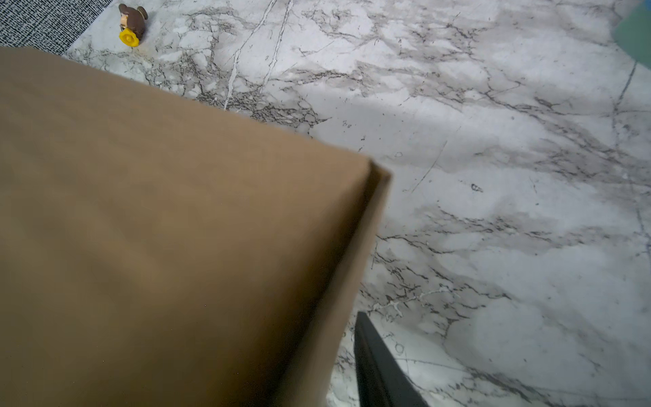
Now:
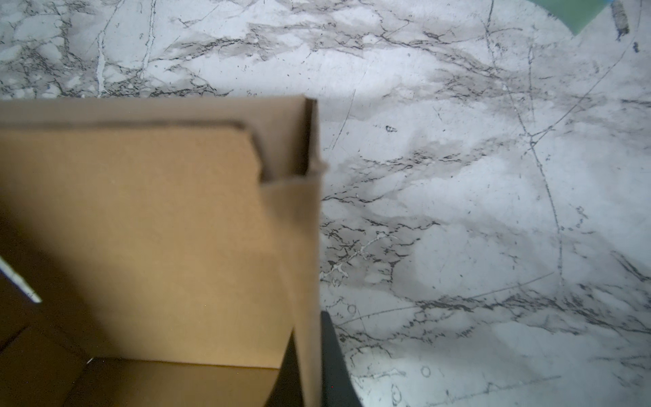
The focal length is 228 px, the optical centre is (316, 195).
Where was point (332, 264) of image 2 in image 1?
[389, 299]
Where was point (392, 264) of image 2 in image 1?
[449, 320]
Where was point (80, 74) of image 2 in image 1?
[217, 81]
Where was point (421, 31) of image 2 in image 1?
[533, 96]
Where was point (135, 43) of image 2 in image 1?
[261, 62]
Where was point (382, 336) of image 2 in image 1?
[424, 386]
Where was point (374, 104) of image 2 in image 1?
[463, 160]
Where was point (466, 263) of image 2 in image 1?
[534, 350]
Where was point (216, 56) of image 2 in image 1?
[323, 85]
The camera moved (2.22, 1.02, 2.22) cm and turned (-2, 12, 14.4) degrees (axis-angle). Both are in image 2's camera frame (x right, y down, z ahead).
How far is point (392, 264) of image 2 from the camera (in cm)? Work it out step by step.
In image 1: (449, 320)
Lens distortion: small, but non-square pixels can throw off triangulation
Estimated depth: about 15.5 cm
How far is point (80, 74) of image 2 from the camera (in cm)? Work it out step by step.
In image 1: (217, 81)
Lens distortion: small, but non-square pixels can throw off triangulation
Estimated depth: about 22.7 cm
